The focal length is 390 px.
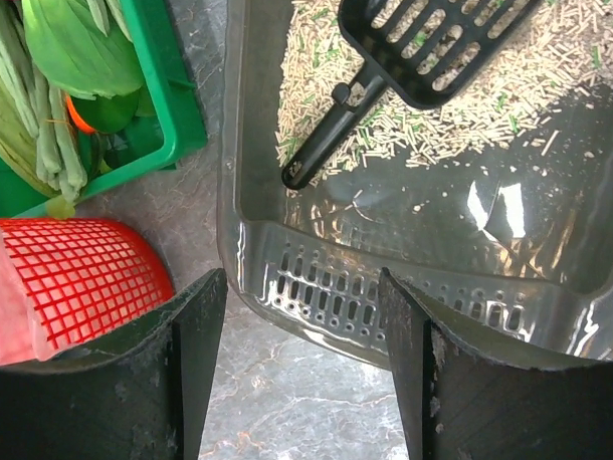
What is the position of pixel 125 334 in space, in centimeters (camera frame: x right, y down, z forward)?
(-4.1, 2.4, 8.8)

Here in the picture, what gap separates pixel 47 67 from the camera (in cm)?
28.6

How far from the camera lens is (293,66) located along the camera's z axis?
29.9 cm

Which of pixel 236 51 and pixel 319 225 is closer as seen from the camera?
pixel 236 51

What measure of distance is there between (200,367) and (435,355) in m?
0.068

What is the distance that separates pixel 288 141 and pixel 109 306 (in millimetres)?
194

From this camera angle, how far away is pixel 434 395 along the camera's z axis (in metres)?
0.090

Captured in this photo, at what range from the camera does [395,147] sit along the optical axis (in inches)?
11.35

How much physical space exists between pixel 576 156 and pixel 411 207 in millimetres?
108

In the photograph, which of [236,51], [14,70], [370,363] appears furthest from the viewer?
[14,70]

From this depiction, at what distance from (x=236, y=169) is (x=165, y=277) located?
18.7 centimetres

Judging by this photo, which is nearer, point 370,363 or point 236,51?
point 236,51

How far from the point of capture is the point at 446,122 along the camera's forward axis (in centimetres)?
27.2

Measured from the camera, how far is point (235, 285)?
0.267m

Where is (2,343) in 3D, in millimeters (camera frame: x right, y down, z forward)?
(-162, 61, 208)

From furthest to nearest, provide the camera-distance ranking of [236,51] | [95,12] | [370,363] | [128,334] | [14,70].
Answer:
[14,70] → [95,12] → [370,363] → [236,51] → [128,334]

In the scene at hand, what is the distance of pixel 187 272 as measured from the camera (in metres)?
0.385

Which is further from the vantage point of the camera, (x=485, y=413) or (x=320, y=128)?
(x=320, y=128)

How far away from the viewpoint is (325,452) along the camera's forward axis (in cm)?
36.0

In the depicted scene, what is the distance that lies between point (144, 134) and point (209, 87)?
8.2 centimetres

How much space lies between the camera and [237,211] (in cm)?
25.4

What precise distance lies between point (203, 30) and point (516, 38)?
0.798 ft

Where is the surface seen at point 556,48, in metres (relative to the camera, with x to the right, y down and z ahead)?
(0.155, -0.113, 0.242)
